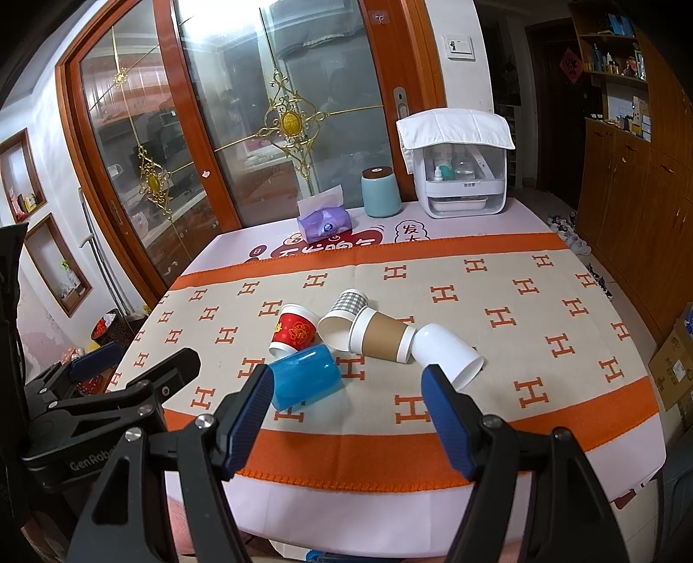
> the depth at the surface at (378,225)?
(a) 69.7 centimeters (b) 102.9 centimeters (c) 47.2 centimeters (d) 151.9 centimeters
a
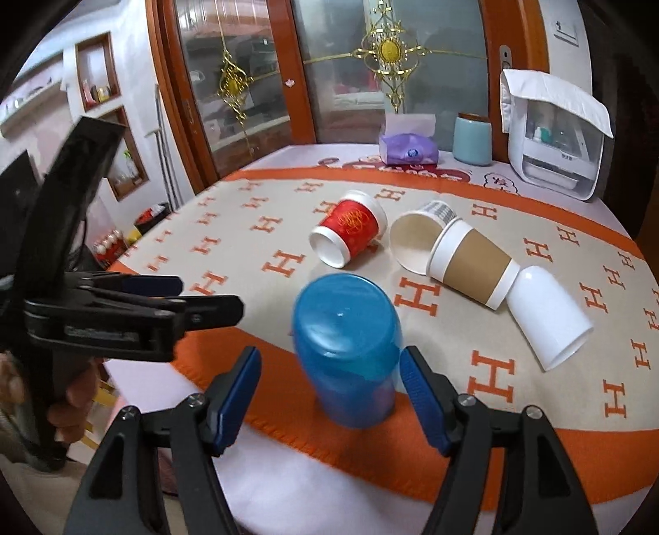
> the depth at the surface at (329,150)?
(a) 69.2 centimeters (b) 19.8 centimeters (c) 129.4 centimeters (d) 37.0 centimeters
a
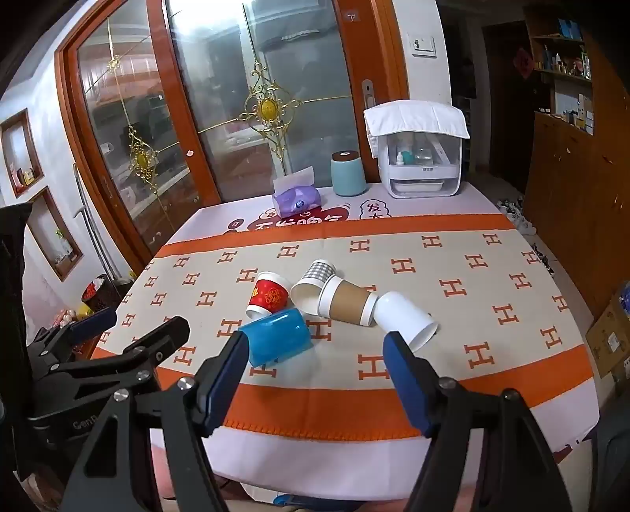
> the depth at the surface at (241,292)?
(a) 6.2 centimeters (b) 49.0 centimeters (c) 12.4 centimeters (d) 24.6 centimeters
b
